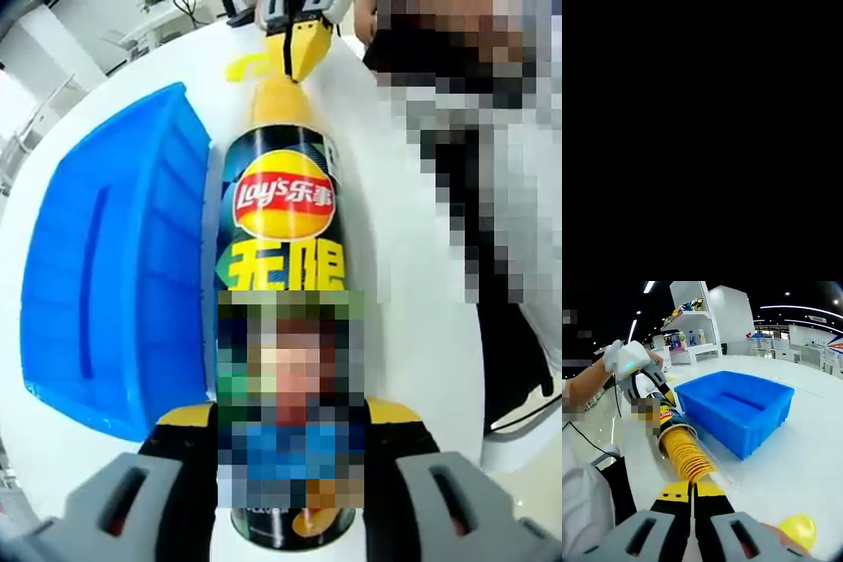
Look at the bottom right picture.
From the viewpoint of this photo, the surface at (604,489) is 20.6 centimeters away.
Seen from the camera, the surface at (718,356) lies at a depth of 118.4 centimeters.
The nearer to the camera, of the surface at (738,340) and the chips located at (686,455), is the chips located at (686,455).
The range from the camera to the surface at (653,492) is 15.6 centimeters.
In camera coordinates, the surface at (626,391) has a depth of 23.6 centimeters.
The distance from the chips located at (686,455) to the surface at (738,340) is 298.6 centimeters.
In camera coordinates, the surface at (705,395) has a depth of 35.0 centimeters.
